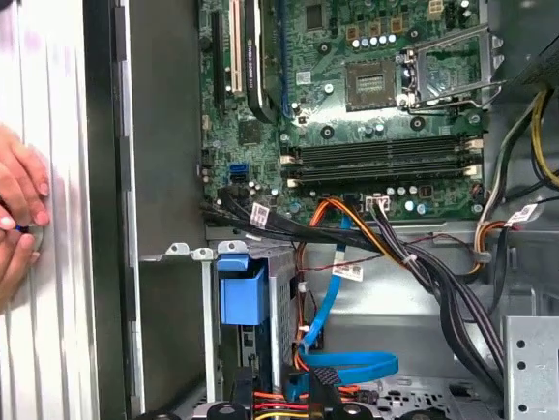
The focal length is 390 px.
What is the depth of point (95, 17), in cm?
22.0
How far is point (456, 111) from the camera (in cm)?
30.8
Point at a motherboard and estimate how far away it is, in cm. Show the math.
Position in the image: (323, 102)
Opposite edges: (202, 111), (483, 111)
Span in the image = 483 - 202 = 281 px
Actual span ≈ 24.5 cm
Depth = focal length * actual span / span in the image = 390 * 24.5 / 281 = 34.0 cm
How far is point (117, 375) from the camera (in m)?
0.222
